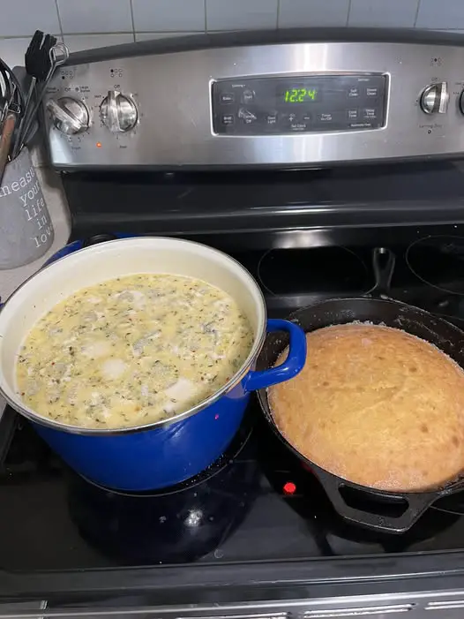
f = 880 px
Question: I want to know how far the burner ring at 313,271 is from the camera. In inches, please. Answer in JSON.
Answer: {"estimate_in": 49.8}

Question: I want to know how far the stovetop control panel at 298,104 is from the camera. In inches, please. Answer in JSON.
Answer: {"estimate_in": 46.7}

